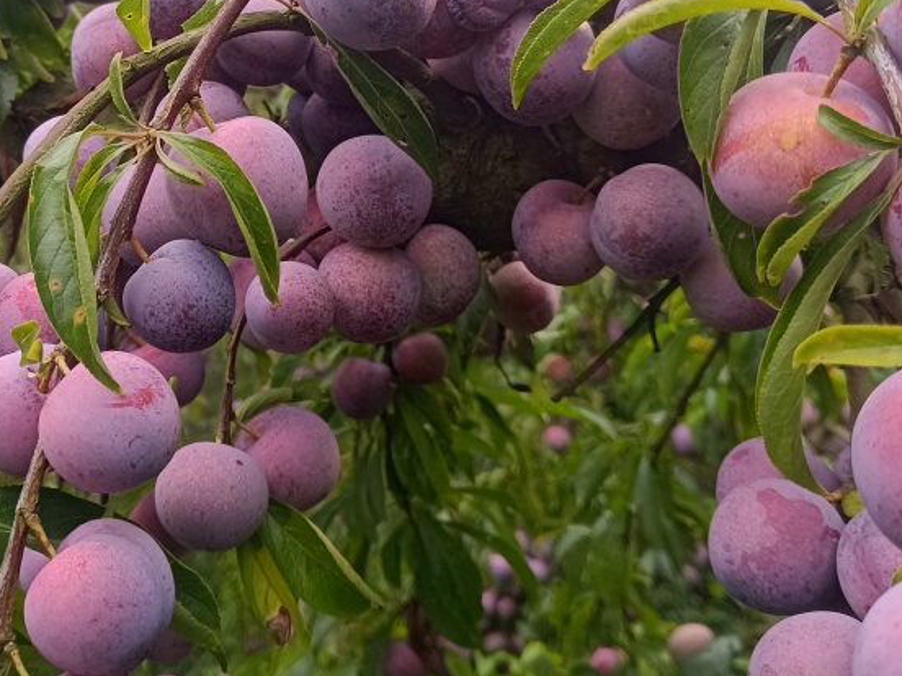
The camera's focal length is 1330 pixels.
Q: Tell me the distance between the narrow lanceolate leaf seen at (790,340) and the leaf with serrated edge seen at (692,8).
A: 3.6 inches
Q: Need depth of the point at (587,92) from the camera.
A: 19.1 inches
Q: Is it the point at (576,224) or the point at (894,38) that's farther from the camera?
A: the point at (576,224)
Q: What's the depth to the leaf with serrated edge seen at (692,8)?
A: 13.2 inches
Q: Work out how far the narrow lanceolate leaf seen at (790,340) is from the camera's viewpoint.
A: 13.7 inches
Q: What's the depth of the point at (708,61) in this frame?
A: 14.8 inches
